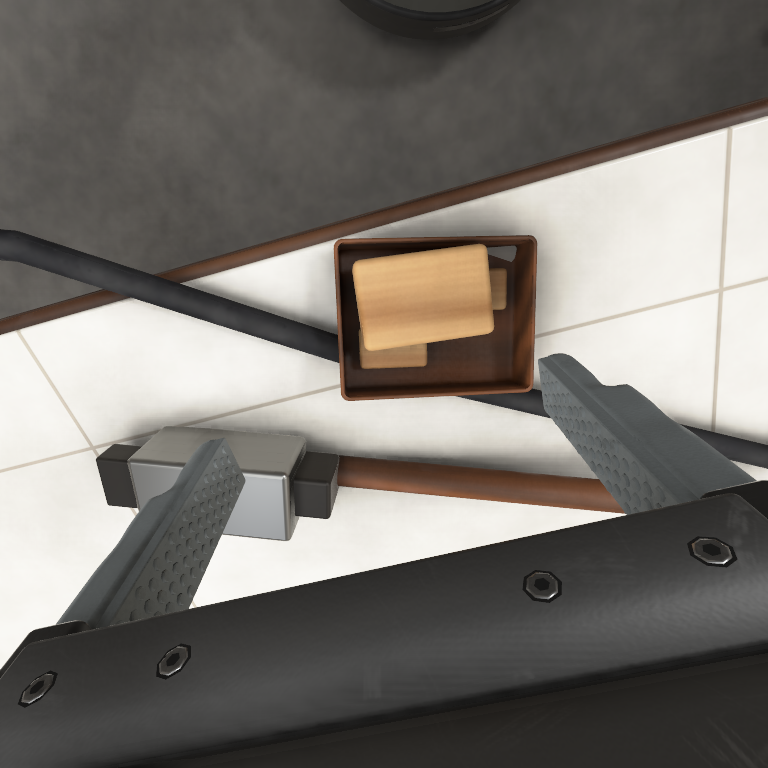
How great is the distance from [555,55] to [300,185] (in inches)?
24.36

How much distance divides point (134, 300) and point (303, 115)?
821 millimetres

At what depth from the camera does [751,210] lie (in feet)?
1.035

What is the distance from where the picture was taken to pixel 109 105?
0.948 m

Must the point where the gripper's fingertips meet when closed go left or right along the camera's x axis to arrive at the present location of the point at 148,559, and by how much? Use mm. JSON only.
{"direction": "left", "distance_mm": 56}

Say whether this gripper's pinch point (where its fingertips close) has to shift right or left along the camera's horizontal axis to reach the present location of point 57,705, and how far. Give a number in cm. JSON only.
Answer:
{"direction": "left", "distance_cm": 4.3}

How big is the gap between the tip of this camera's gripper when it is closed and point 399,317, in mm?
143

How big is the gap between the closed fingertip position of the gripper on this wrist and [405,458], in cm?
25.5

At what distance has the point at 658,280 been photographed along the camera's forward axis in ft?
1.101

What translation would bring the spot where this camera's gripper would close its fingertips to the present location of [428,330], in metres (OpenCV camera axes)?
(0.030, -0.049, 0.134)

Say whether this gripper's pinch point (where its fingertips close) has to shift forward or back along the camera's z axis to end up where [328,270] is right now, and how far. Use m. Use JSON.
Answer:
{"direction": "forward", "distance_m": 0.177}

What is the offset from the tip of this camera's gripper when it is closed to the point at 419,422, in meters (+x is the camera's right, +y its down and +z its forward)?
(0.032, 0.021, 0.233)

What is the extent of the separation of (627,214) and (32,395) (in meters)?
0.502

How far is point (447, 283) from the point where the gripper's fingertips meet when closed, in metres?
0.158

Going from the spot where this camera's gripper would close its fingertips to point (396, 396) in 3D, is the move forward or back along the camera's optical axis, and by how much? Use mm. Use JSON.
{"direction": "forward", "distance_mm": 153}

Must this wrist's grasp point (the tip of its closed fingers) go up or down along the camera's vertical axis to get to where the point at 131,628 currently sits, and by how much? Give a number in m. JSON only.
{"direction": "down", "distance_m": 0.024}

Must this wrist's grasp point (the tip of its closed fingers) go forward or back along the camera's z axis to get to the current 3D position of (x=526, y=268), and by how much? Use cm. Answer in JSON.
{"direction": "forward", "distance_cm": 15.7}

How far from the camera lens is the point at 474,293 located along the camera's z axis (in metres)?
0.285

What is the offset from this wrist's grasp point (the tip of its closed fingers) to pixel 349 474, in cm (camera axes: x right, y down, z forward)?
(-3.0, 6.6, 22.9)

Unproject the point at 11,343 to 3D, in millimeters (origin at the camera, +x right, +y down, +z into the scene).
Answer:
(-303, -33, 350)
